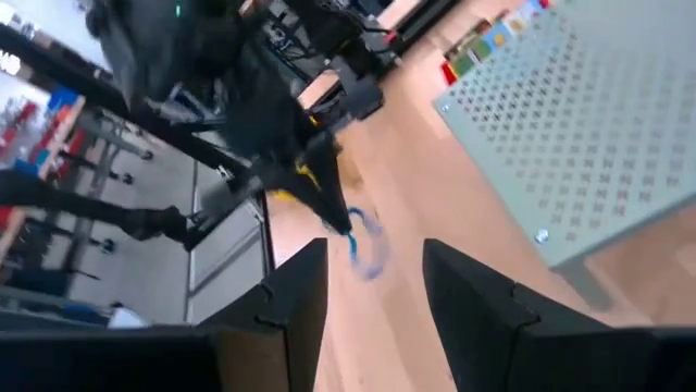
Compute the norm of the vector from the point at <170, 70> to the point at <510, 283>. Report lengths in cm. 25.0
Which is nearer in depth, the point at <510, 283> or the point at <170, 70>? point at <510, 283>
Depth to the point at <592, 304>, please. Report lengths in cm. 32.2
